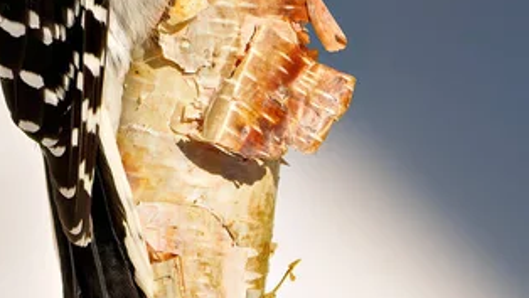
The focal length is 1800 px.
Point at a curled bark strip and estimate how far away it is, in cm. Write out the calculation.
Location: (275, 98)
Edges: (211, 143), (322, 64)
Apparent size = √((322 − 211)² + (143 − 64)²) = 136 px
Physical size ≈ 2.6 cm
Depth = focal length × physical size / apparent size = 1800 × 2.6 / 136 = 34.4 cm
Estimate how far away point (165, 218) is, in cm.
33.7
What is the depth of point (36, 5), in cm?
35.4
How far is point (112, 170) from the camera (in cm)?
34.2
